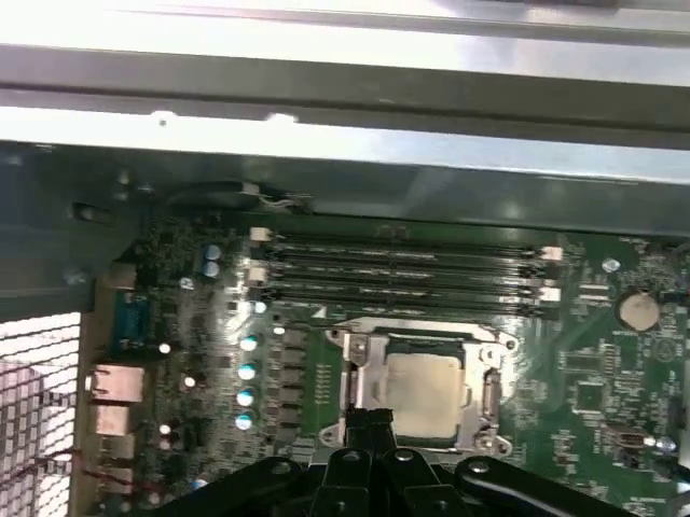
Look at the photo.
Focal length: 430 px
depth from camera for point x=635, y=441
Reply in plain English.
Approximately 21.6 centimetres.
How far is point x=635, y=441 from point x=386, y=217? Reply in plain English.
Around 17.2 centimetres.
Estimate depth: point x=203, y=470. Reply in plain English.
Somewhere near 22.9 centimetres.
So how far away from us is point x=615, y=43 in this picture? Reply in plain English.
About 25.6 centimetres.
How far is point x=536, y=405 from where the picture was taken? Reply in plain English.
Looks like 22.8 centimetres.
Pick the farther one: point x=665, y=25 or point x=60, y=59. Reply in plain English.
Probably point x=665, y=25.
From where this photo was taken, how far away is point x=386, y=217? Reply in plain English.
22.8 centimetres.
